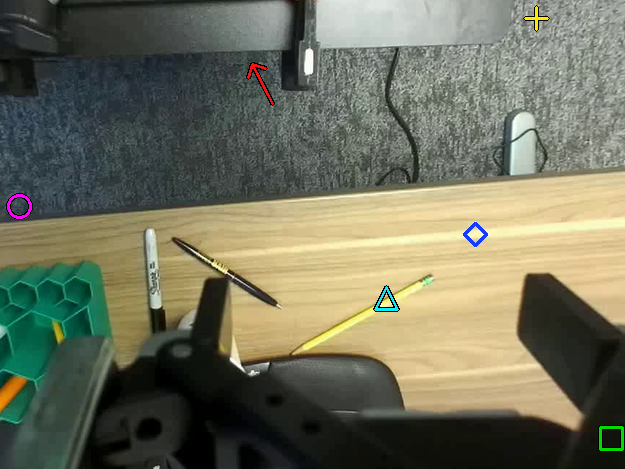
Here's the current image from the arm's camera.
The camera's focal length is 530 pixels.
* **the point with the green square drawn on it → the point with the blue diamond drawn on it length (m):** 0.505
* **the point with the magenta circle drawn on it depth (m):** 1.175
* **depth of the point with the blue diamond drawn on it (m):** 0.570
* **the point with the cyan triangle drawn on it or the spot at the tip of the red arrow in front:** point with the cyan triangle drawn on it
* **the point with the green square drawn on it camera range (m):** 0.082
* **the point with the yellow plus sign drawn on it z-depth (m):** 1.199
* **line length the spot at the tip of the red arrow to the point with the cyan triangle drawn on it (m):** 0.750
